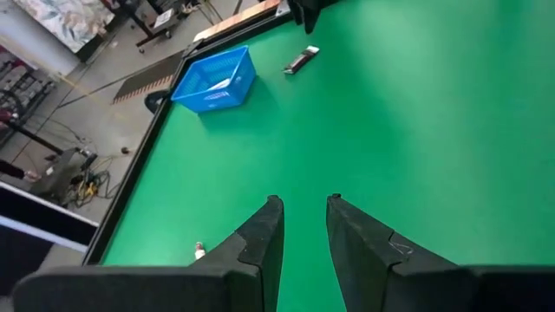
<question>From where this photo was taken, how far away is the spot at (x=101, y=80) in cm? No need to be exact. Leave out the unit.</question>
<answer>432</answer>
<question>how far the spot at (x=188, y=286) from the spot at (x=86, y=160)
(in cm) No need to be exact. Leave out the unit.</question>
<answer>346</answer>
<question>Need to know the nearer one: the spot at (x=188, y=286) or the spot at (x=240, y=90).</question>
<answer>spot at (x=188, y=286)</answer>
